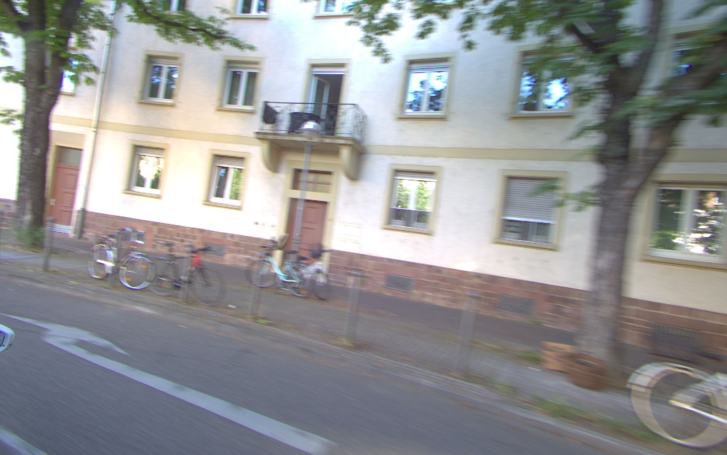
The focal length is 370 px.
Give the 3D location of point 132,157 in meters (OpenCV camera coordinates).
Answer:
(-8.01, -2.65, 12.88)

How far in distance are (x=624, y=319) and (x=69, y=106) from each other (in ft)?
55.6

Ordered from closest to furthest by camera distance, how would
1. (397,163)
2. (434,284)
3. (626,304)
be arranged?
(626,304), (434,284), (397,163)

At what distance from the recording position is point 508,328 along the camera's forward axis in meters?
7.91

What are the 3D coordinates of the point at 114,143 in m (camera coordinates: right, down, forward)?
(-8.65, -3.11, 12.91)

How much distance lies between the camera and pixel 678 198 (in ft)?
26.5

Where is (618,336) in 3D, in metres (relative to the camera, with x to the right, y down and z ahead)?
(3.49, 1.30, 5.14)

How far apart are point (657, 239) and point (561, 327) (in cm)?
276

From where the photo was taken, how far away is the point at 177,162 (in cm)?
1253

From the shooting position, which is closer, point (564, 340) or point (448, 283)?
point (564, 340)

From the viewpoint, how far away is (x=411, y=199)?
10489 millimetres

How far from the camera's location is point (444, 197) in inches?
391

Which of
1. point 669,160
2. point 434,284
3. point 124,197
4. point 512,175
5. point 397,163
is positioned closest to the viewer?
point 669,160

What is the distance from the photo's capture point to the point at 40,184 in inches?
370

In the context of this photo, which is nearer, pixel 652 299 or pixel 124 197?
pixel 652 299

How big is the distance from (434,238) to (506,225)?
5.97 feet

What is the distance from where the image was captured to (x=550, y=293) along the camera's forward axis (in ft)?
28.3

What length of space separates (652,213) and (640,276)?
1.28m

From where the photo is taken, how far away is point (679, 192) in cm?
806

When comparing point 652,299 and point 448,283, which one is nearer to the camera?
point 652,299

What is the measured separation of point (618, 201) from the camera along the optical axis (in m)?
5.20

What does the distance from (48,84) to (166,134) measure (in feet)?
12.1

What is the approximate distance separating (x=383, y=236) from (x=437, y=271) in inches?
70.9
